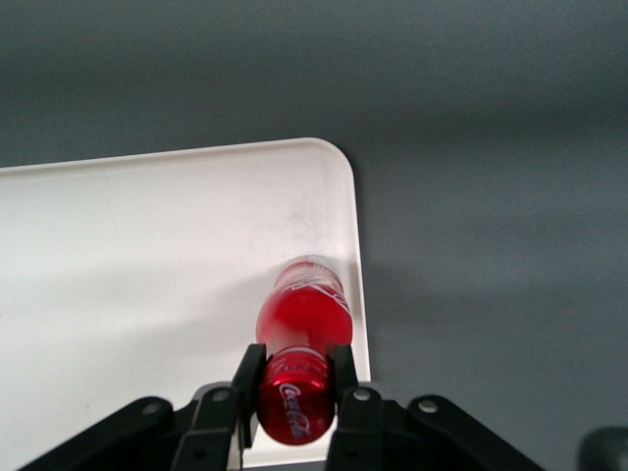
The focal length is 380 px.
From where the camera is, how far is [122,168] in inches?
11.73

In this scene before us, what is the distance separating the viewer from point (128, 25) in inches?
11.34

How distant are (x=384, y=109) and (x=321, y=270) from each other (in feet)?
0.45

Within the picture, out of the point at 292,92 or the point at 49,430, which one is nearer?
the point at 292,92

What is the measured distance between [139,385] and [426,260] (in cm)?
26.1

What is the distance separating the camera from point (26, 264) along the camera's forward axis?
0.30 m

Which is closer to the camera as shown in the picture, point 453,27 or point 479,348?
point 453,27

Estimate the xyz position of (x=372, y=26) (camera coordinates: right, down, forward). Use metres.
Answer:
(0.041, -0.162, 0.290)

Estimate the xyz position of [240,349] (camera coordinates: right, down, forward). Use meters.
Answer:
(-0.065, 0.095, 0.314)

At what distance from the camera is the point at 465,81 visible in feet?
0.97

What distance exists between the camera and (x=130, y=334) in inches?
12.27

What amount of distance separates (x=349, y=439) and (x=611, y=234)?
0.33 m

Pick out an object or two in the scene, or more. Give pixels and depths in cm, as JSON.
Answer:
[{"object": "pale beige-pink tray", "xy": [147, 255], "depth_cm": 30.5}, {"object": "small red coke bottle", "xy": [302, 324], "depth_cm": 18.0}]

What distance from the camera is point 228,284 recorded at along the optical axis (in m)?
0.31

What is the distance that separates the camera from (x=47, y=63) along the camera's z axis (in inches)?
11.41

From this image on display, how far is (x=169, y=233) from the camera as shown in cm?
30.3

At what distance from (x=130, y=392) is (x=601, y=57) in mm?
470
